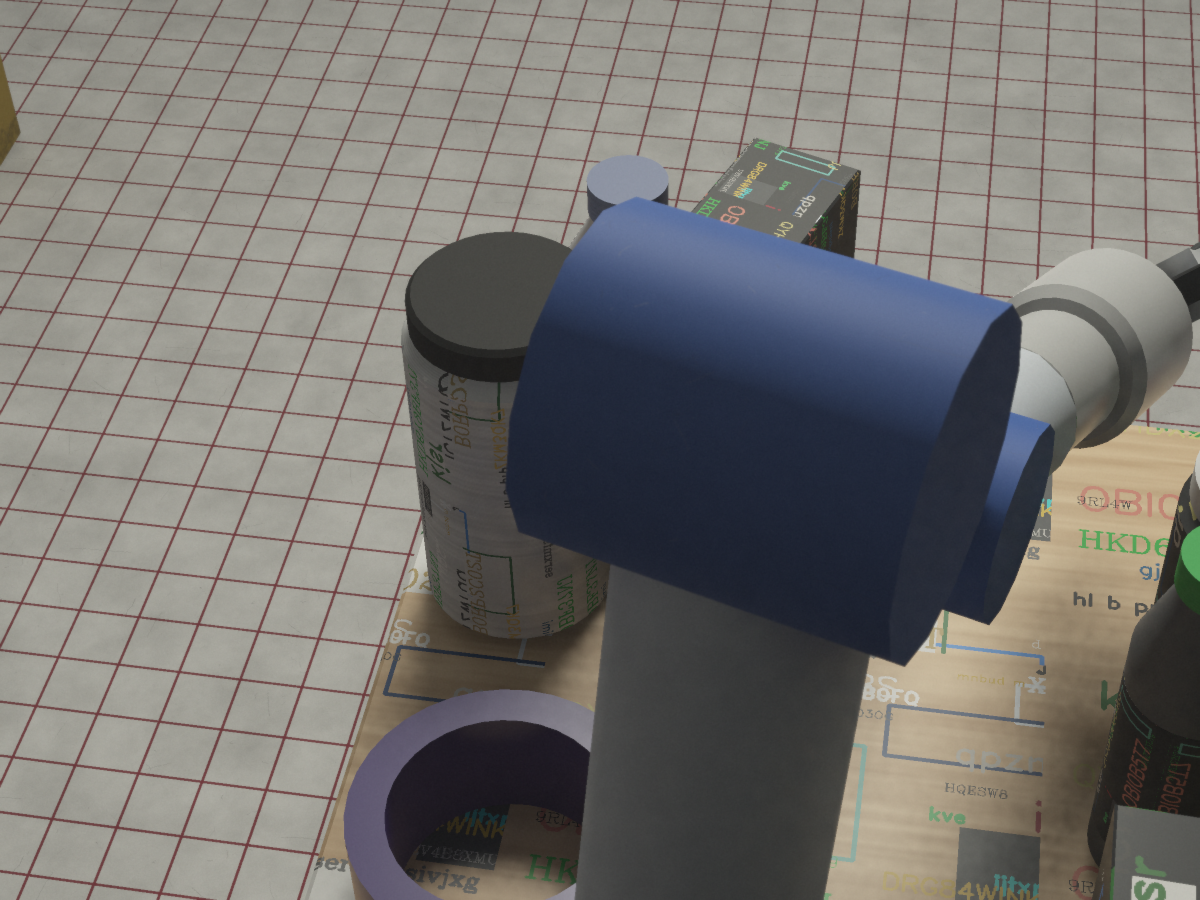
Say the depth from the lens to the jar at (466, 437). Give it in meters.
0.745m
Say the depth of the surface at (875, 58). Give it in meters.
2.159m
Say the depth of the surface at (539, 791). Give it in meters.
0.761m
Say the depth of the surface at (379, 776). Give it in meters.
0.720m
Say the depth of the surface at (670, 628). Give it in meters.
0.360m
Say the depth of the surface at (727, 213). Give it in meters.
0.724m
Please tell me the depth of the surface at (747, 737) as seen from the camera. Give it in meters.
0.367m
